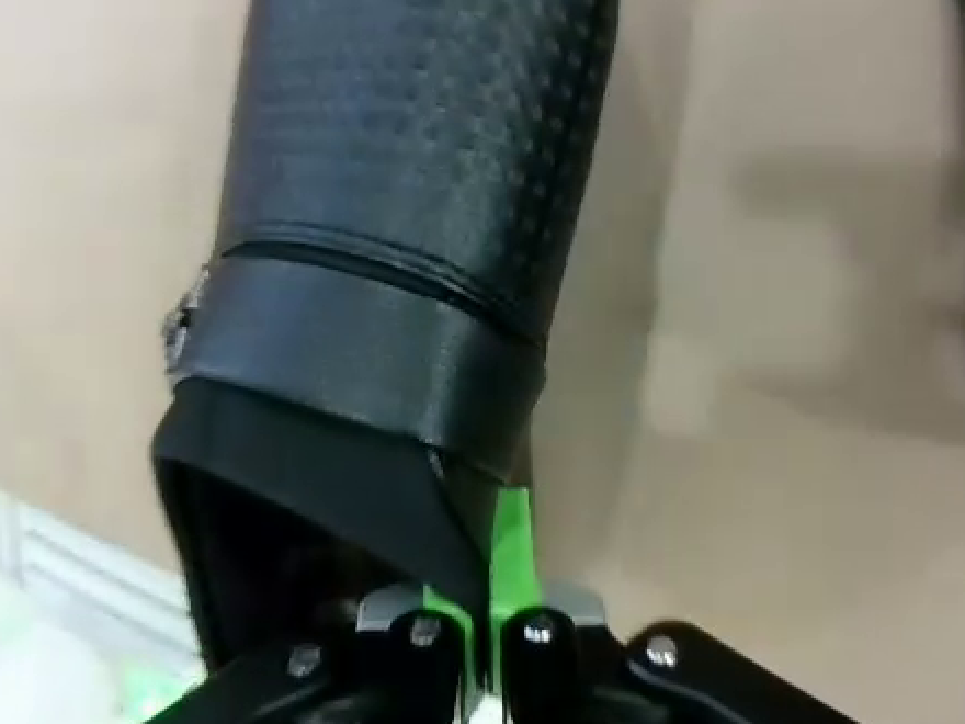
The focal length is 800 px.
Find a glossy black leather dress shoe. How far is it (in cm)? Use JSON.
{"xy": [435, 14], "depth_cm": 12.0}
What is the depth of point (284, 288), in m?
0.12
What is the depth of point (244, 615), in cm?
12.8
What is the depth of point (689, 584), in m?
0.21
